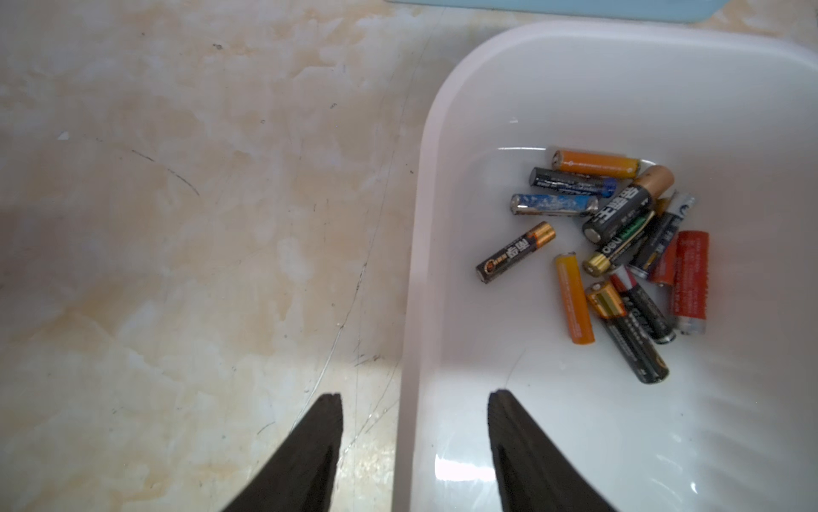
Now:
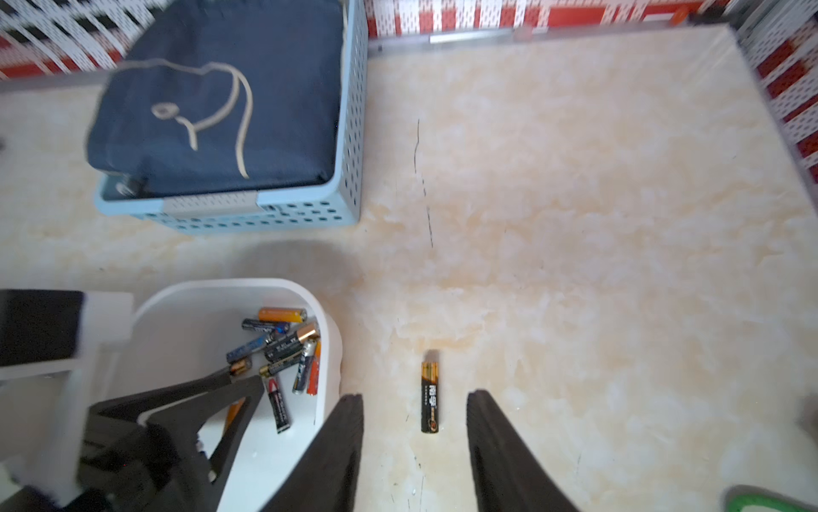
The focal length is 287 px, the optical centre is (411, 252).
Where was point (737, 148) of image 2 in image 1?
out of view
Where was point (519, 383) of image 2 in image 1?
out of view
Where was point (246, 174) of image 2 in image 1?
out of view
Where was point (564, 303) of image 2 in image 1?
out of view
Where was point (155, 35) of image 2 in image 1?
out of view
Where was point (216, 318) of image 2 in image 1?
[460, 154]
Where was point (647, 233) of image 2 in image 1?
out of view
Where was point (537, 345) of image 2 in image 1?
out of view
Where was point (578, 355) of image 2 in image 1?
out of view
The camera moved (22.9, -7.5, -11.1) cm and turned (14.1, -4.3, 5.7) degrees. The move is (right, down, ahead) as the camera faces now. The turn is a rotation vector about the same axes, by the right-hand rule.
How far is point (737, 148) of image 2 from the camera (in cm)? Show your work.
Match in image 1: out of view, so can't triangulate
Depth ≈ 28.8 cm
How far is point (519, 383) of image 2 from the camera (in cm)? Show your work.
Match in image 1: out of view, so can't triangulate
Depth ≈ 23.9 cm
